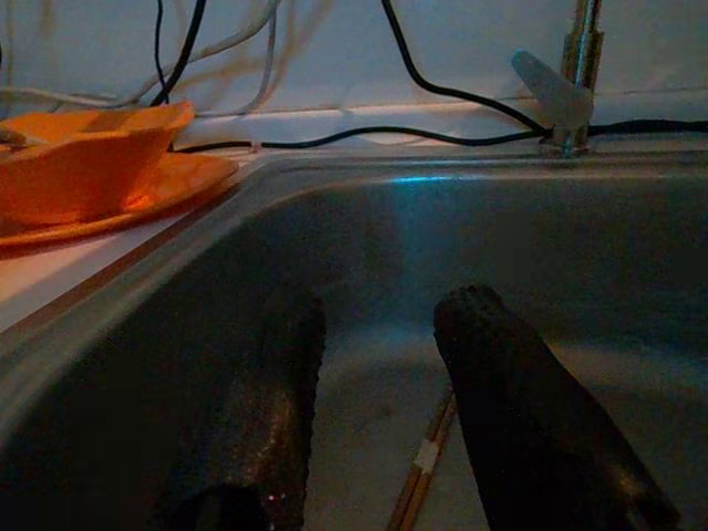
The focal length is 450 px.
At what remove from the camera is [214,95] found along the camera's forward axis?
46.0cm

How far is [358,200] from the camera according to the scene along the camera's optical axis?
0.349 metres

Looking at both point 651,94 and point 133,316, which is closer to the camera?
point 133,316

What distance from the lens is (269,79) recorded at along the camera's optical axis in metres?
0.436

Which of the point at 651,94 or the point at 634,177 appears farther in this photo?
the point at 651,94

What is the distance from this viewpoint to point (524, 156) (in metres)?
0.347

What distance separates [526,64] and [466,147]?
0.094 m

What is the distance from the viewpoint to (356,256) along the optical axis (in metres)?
0.362

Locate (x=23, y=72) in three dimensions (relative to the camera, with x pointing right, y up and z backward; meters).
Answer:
(-0.369, 0.212, -0.498)

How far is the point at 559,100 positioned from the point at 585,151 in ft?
0.177

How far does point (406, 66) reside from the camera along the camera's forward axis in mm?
401

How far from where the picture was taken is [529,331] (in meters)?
0.080

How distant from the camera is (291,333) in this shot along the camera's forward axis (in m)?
0.079

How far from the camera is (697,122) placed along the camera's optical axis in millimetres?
346

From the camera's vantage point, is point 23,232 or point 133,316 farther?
point 23,232

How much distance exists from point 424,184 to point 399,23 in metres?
0.156

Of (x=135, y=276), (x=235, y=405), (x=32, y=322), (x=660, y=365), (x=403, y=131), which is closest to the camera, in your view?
(x=235, y=405)

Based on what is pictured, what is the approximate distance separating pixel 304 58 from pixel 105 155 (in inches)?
8.91

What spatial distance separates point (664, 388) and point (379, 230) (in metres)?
0.245

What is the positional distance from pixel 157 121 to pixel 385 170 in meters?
0.192

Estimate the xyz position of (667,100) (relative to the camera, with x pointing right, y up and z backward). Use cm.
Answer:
(24.4, 12.6, -34.6)

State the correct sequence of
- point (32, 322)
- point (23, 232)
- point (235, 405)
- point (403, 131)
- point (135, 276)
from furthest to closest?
point (403, 131)
point (23, 232)
point (135, 276)
point (32, 322)
point (235, 405)

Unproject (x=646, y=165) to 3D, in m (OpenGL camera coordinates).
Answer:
(0.204, 0.067, -0.310)
